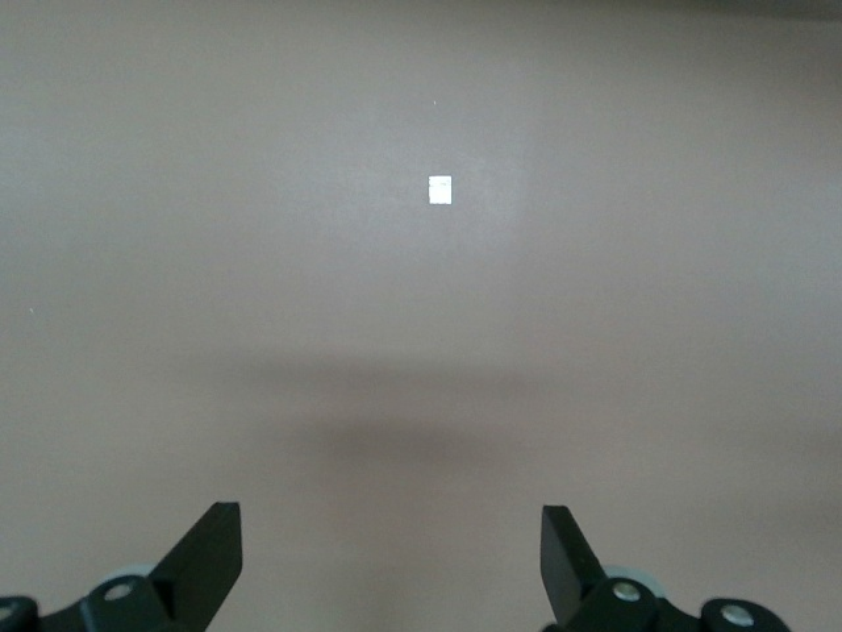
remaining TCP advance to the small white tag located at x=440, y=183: 41.2cm
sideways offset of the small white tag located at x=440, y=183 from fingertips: right 2.6cm
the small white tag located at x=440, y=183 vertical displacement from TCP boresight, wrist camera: up 17.8cm
